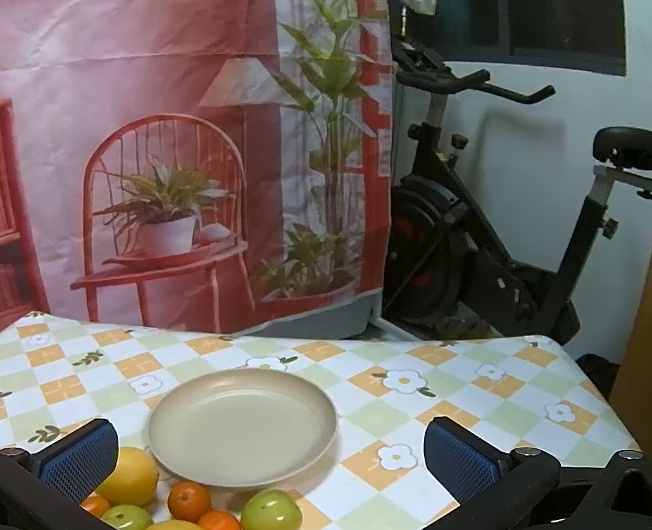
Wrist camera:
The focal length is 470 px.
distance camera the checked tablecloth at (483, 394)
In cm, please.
54.6 cm
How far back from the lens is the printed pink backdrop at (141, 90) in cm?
94.2 cm
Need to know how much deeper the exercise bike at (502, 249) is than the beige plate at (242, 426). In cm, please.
78.1 cm
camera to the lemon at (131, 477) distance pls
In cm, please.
34.7 cm
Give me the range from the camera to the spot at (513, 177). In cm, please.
152.8 cm
